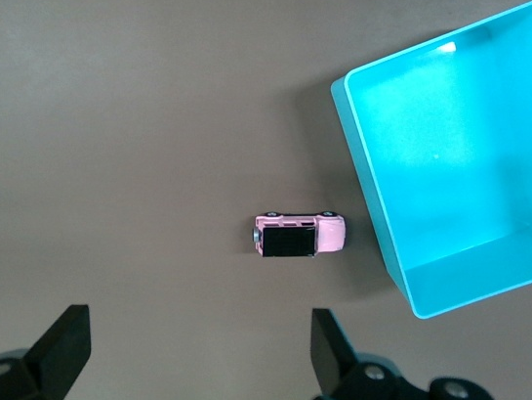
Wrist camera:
Operator: Assume the turquoise bin at (369,187) stays where it is. Does the gripper need to move right to align with it?
Robot: Yep
Operator: From the pink jeep toy at (299,234), in which camera directions and by how much does the turquoise bin at (369,187) lie? Left/right, up/down, forward/back please. Give it in centimetres.
Robot: 8.3 to the right, then 6.3 up, then 3.0 back
